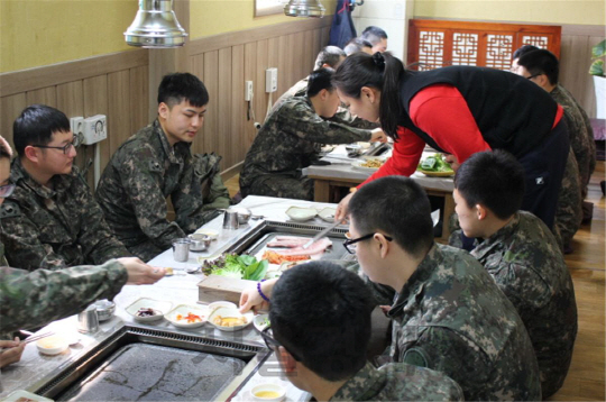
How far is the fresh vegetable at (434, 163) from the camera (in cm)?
428.9
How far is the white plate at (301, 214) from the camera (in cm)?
338.1
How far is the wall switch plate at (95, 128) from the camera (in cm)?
397.5
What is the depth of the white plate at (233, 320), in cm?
232.0
